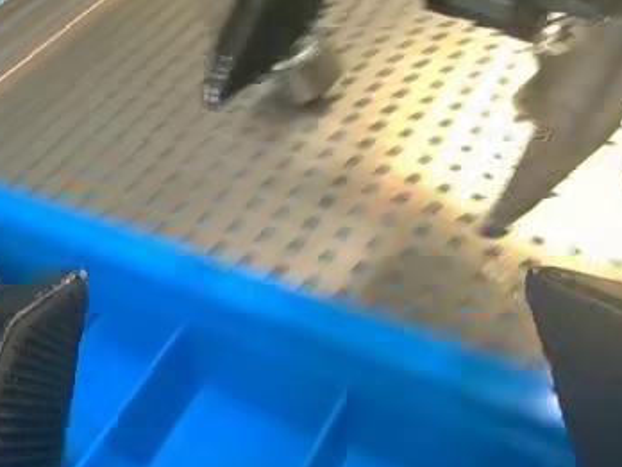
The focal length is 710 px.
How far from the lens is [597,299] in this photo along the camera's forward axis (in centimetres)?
9.2

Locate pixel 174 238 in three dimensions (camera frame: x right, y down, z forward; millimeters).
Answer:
(-60, 2, 305)

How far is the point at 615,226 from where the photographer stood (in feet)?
0.968

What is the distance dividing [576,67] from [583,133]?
2.0 cm

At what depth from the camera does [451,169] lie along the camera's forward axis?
0.326 m

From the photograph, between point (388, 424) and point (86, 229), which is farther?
point (86, 229)

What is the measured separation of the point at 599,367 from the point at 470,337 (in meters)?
0.173

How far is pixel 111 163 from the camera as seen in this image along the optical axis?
13.60 inches

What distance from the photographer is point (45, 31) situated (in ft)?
1.420

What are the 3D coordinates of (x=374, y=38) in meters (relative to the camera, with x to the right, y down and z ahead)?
(0.035, -0.111, 0.407)

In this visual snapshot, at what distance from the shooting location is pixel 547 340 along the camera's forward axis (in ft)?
0.345

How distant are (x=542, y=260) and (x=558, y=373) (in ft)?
0.632

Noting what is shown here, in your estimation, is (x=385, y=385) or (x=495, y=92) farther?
(x=495, y=92)

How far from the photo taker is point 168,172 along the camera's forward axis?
337 mm

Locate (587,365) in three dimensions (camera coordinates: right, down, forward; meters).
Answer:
(0.035, 0.017, 0.093)

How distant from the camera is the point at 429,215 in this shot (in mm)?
305

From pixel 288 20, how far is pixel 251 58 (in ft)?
0.054

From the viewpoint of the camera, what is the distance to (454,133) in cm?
34.3

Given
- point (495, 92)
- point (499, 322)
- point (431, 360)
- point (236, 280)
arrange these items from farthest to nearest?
point (495, 92) > point (499, 322) > point (236, 280) > point (431, 360)

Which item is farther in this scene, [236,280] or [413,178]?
[413,178]

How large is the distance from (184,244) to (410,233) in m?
0.095

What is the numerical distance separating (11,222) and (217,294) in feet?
0.286

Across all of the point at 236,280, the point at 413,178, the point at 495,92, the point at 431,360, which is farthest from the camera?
the point at 495,92
